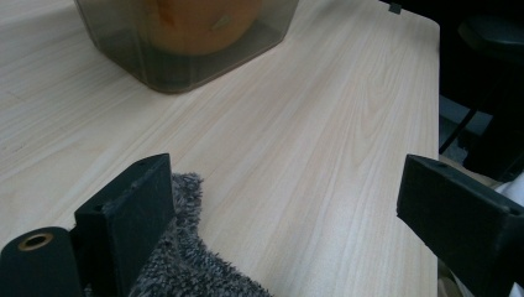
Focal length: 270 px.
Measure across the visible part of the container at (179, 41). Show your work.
Physical size ≈ 18.2 cm
Opposite edges: (97, 46), (273, 46)
Size in the image = 273 - 97 = 176 px
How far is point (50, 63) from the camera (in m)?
0.237
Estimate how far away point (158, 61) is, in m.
0.214
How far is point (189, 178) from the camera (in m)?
0.162
